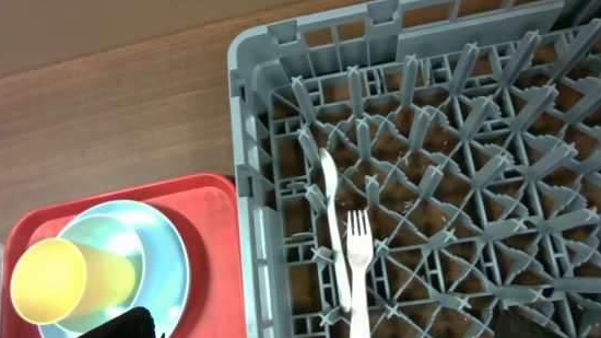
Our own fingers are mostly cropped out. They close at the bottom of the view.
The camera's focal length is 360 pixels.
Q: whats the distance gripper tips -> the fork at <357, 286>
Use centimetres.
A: about 23.8 centimetres
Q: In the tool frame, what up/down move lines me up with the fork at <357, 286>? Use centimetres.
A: 14.0 centimetres down
